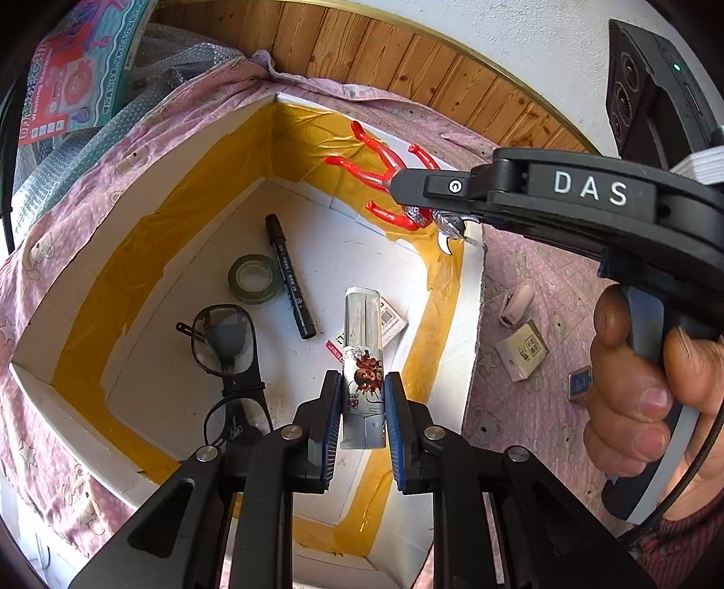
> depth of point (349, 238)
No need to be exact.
303 millimeters
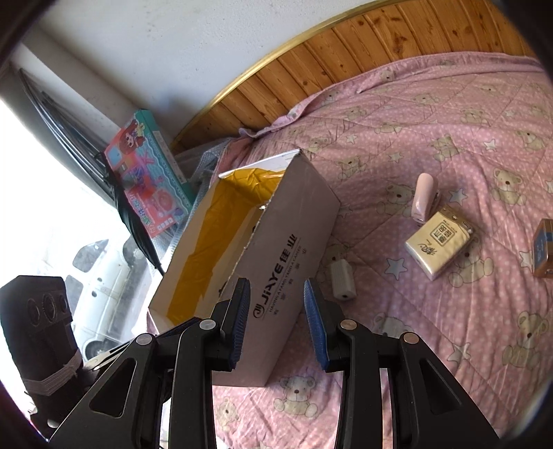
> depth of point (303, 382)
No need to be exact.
209 millimeters
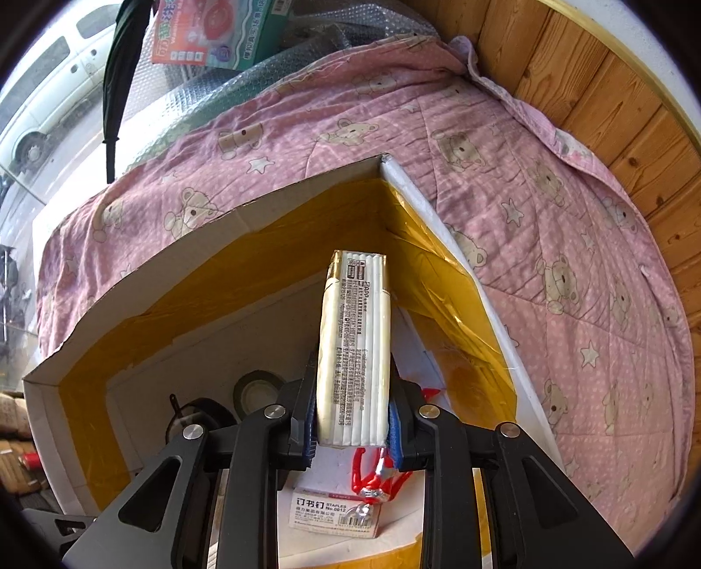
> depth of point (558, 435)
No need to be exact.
177 millimeters
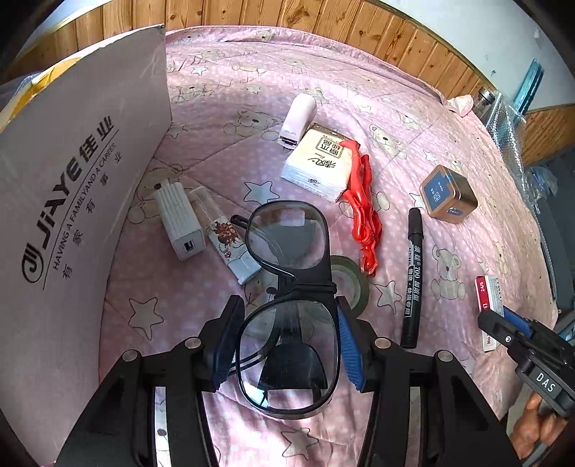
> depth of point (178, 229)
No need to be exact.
126 millimeters
